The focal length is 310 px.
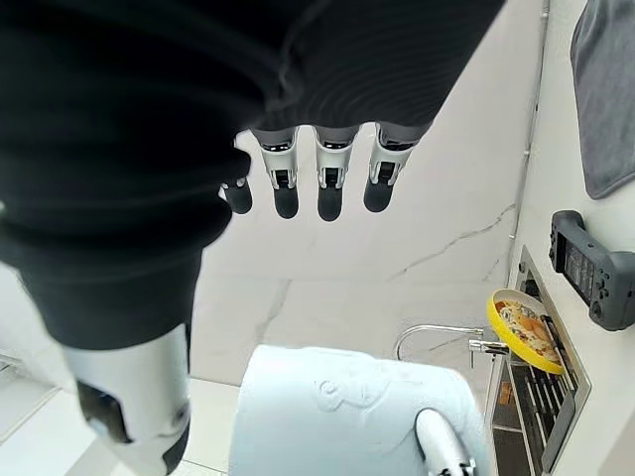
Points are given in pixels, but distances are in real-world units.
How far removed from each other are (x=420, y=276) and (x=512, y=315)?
1.069 ft

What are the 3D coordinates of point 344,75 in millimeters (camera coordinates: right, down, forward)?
(9, -40, 69)

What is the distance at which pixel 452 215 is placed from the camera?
78.0 centimetres

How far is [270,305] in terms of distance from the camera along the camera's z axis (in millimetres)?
1197

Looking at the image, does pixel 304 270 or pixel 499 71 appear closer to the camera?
pixel 499 71

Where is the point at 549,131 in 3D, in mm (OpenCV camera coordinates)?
(428, -219, 550)

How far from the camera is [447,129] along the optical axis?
686 mm

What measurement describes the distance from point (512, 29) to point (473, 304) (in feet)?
2.138

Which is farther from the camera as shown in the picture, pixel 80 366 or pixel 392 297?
pixel 392 297

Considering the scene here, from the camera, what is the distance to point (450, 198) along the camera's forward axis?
76.0cm

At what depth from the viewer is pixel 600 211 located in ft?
1.210

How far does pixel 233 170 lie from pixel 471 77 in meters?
0.737

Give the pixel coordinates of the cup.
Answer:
(347,416)

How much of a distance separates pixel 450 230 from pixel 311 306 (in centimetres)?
54.0

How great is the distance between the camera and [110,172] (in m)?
0.048

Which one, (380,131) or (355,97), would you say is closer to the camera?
(355,97)

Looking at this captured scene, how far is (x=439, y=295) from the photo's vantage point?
0.915m

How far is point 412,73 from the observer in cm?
7.1
